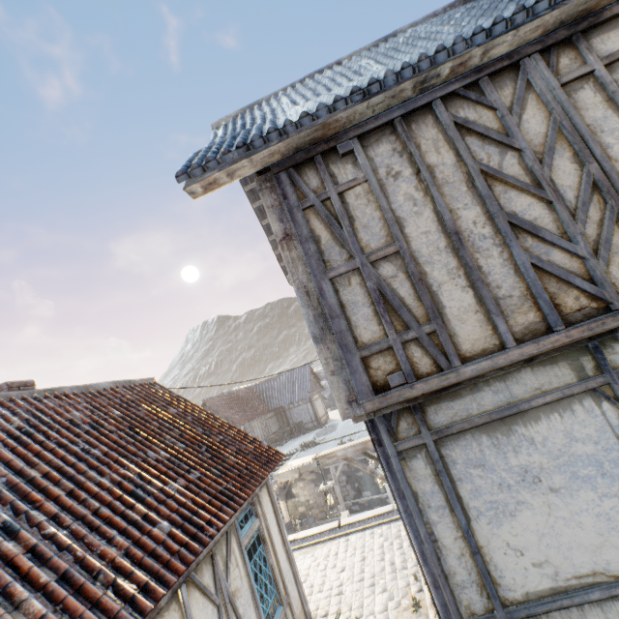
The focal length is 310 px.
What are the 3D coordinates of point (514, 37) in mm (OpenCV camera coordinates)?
(2028, -2699, 3068)

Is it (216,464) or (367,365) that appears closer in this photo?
(367,365)

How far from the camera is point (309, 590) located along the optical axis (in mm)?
7215

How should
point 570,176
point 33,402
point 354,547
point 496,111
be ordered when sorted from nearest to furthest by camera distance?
point 570,176
point 496,111
point 33,402
point 354,547

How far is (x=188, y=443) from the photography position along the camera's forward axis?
20.6ft

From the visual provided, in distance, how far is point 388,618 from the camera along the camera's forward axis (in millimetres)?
5672

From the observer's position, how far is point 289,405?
101 feet

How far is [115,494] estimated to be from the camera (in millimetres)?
4191

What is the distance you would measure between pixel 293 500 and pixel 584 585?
17562 millimetres

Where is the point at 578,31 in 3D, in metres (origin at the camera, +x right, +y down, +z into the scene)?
(2.80, -2.89, 3.22)

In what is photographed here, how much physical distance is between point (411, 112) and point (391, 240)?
150cm

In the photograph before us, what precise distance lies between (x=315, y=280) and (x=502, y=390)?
240cm

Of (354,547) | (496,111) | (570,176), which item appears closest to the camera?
(570,176)

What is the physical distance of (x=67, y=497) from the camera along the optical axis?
3.80 metres

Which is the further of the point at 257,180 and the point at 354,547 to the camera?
the point at 354,547

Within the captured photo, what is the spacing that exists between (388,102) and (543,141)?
163 cm

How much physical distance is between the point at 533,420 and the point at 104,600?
4613mm

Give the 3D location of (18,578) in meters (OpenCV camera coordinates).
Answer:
(-2.65, 2.45, 2.82)

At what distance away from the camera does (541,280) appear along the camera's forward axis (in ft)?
9.80

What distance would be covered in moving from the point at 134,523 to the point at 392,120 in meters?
5.76

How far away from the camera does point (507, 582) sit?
3172 mm

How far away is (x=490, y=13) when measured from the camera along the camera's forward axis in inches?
170

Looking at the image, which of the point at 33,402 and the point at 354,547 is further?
the point at 354,547
